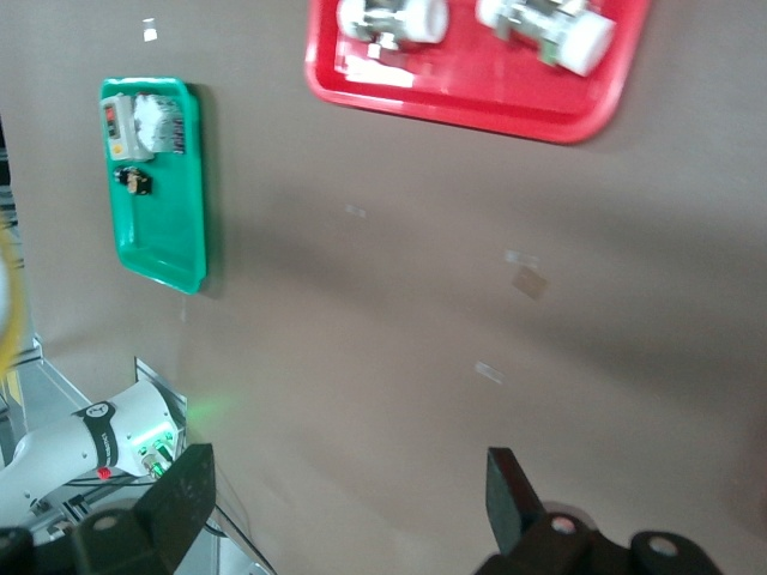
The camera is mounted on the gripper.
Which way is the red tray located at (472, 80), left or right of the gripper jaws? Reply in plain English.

To reach the red tray located at (472, 80), the hand has to go right.

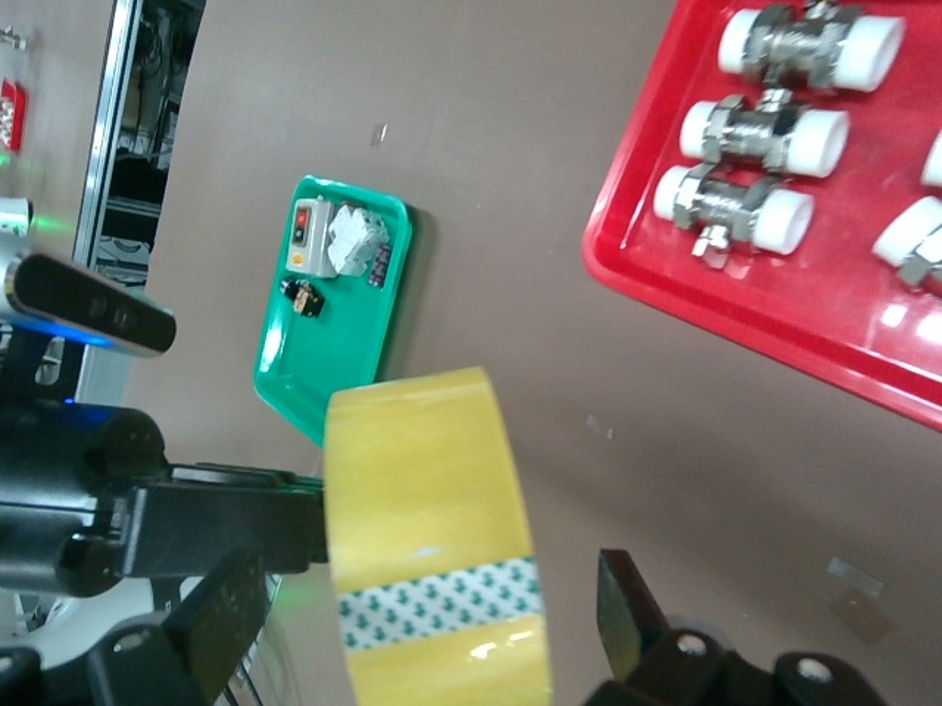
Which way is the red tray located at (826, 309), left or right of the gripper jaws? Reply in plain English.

To reach the red tray located at (826, 309), the hand has to go right.

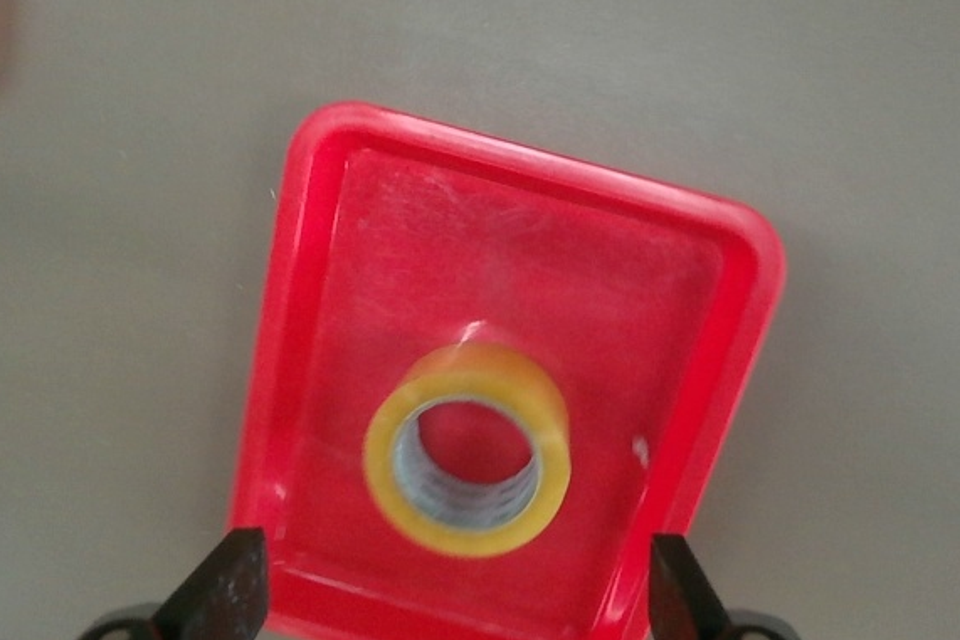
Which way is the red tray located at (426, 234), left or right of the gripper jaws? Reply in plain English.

To reach the red tray located at (426, 234), the hand has to go left.

